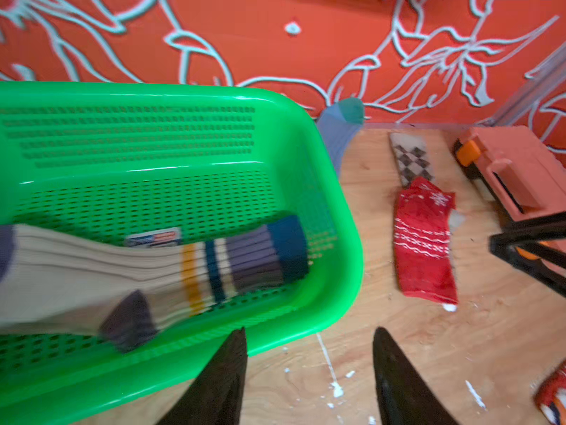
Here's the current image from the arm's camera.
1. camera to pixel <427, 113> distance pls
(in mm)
495 millimeters
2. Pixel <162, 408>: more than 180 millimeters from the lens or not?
Yes
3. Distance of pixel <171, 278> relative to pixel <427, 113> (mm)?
563 millimeters
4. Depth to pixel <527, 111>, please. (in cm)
49.0 centimeters
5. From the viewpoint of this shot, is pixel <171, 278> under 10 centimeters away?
No
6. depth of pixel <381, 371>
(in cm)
8.4 centimeters
